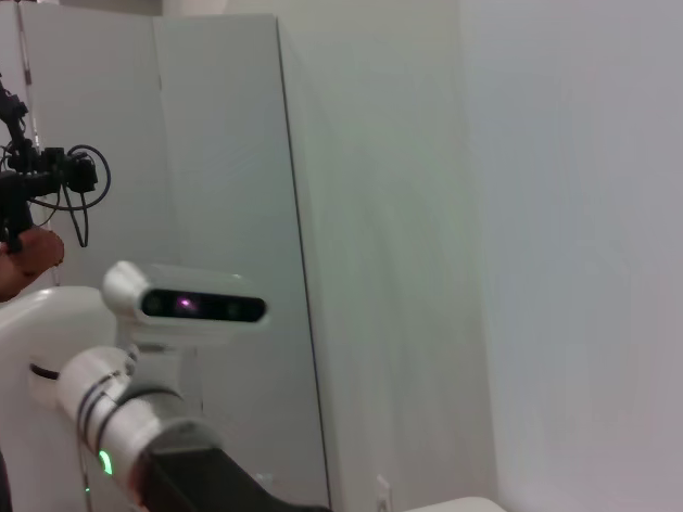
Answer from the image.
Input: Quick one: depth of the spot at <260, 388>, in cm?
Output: 197 centimetres.
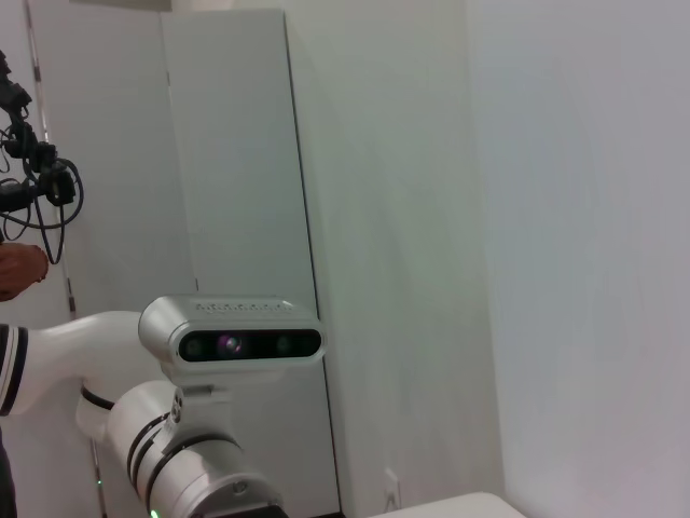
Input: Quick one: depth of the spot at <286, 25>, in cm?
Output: 192 centimetres.
